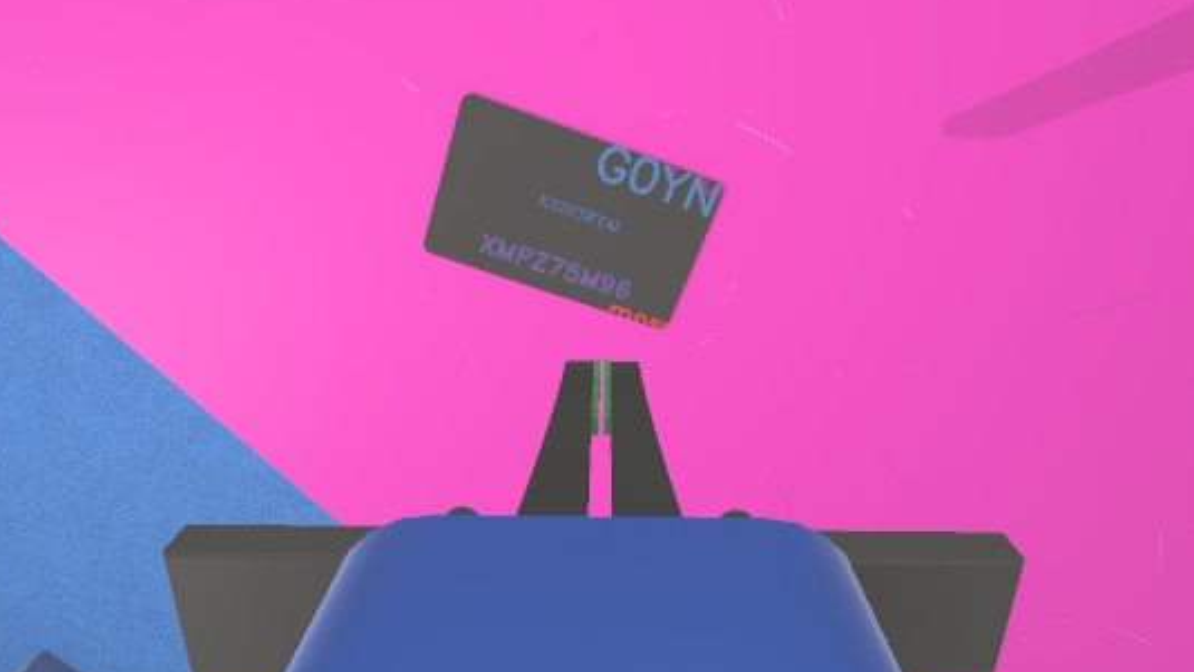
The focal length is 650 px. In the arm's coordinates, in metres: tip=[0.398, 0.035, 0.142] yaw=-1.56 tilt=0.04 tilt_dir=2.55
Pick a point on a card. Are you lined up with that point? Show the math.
Card: at (567, 213)
Going straight down, the gripper lands at: (608, 273)
Error right in the picture ~ -0.014 m
Error up in the picture ~ 0.020 m
Picture right, in the arm's axes = (cos(yaw), sin(yaw)) = (cos(-1.56), sin(-1.56)) = (0.011, -1.000)
Picture up, in the arm's axes = (-sin(yaw), cos(yaw)) = (1.000, 0.011)
Move = error right * picture right + error up * picture up = -0.014 * (0.011, -1.000) + 0.020 * (1.000, 0.011) = (0.020, 0.014) m
Target = tip + move = (0.398, 0.035) + (0.020, 0.014) = (0.418, 0.049) m
Distance to move = sqrt(0.020**2 + 0.014**2) = 0.024 m
Lined up (within 0.02 m)? 0.024 >= 0.02, so no
